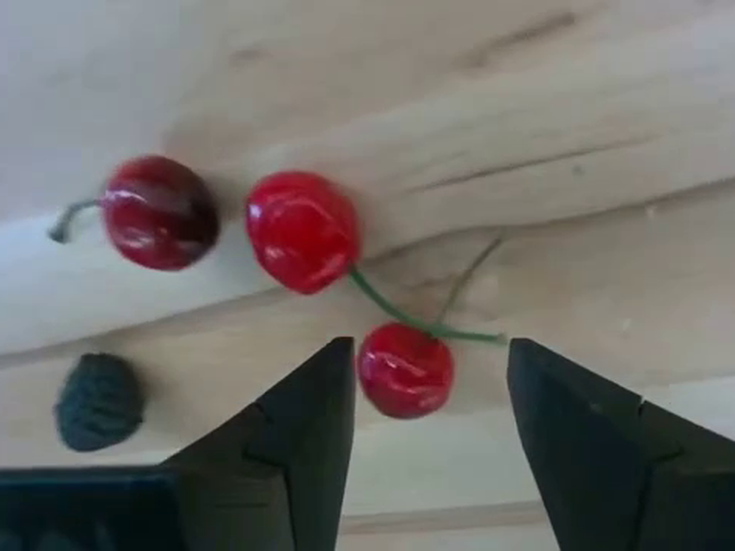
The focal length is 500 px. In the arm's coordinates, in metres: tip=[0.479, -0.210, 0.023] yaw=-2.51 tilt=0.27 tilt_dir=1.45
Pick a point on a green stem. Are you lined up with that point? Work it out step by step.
Green stem: pixel (438, 329)
Spot straight below the gripper: (455, 305)
Offset right in the picture ~ -0.005 m
Offset up in the picture ~ -0.008 m
Picture right, in the arm's axes = (cos(yaw), sin(yaw)) = (cos(-2.51), sin(-2.51)) = (-0.807, -0.590)
Picture up, in the arm's axes = (-sin(yaw), cos(yaw)) = (0.590, -0.807)
Move = offset right * picture right + offset up * picture up = -0.005 * (-0.807, -0.590) + (-0.008) * (0.590, -0.807) = (-0.001, 0.009) m
Goal = tip + move = (0.479, -0.210) + (-0.001, 0.009) = (0.478, -0.201) m
Distance to move = sqrt((-0.001)**2 + 0.009**2) = 0.009 m
Lined up (within 0.02 m)? 0.009 < 0.02, so yes
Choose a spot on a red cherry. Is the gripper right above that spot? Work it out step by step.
Red cherry: pixel (302, 221)
Spot straight below the gripper: (455, 305)
Offset right in the picture ~ -0.030 m
Offset up in the picture ~ 0.030 m
Picture right, in the arm's axes = (cos(yaw), sin(yaw)) = (cos(-2.51), sin(-2.51)) = (-0.807, -0.590)
Picture up, in the arm's axes = (-sin(yaw), cos(yaw)) = (0.590, -0.807)
Move = offset right * picture right + offset up * picture up = -0.030 * (-0.807, -0.590) + 0.030 * (0.590, -0.807) = (0.042, -0.007) m
Goal = tip + move = (0.479, -0.210) + (0.042, -0.007) = (0.521, -0.217) m
Distance to move = sqrt(0.042**2 + (-0.007)**2) = 0.043 m
Lined up (within 0.02 m)? 0.043 >= 0.02, so no
